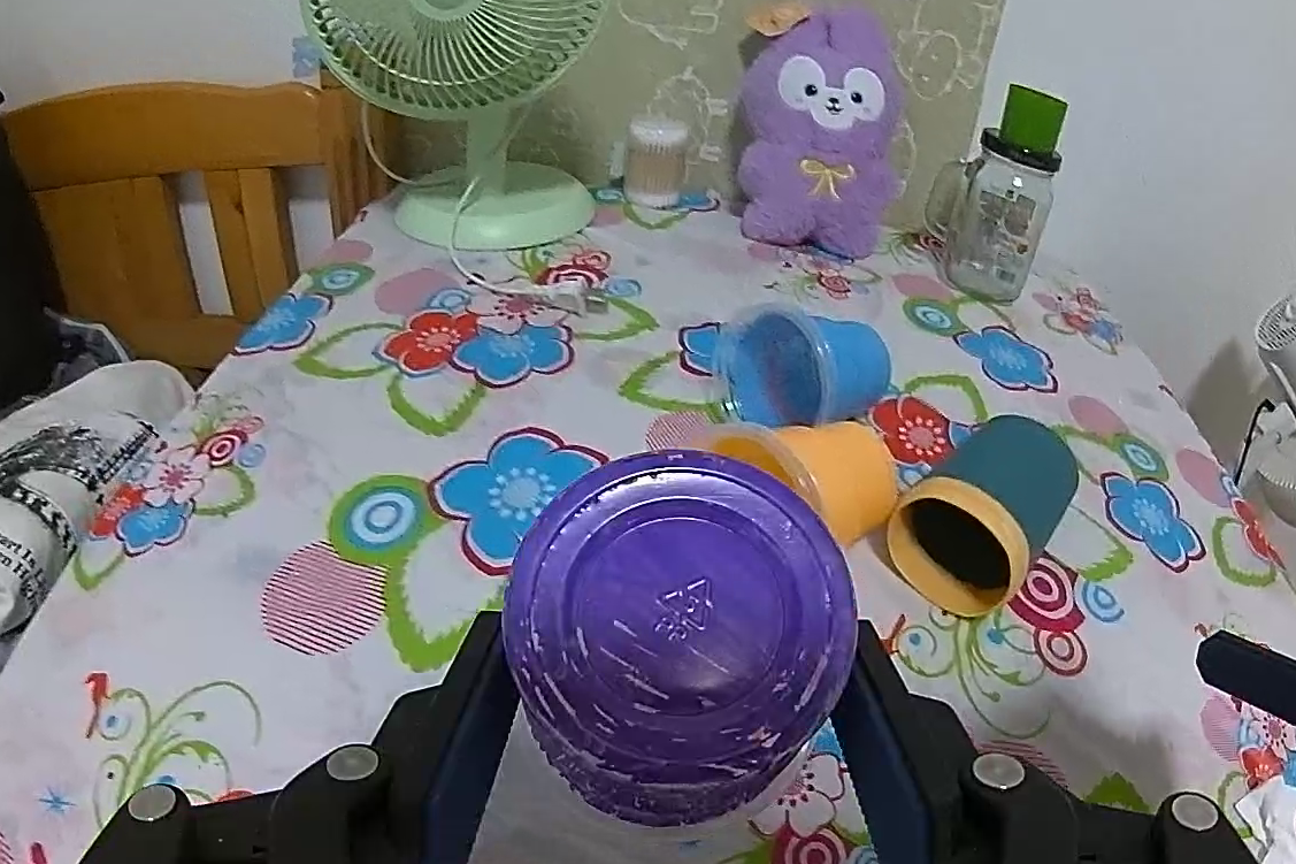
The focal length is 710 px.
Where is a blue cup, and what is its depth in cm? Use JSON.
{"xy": [790, 366], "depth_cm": 37.0}
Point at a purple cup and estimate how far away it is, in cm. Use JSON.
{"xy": [682, 610], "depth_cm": 9.6}
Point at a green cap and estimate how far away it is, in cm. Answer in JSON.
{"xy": [1034, 117], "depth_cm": 46.5}
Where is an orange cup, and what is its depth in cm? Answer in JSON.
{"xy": [835, 465], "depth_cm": 27.4}
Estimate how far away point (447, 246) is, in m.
0.520
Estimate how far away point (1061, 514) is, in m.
0.309
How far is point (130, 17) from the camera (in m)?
0.503
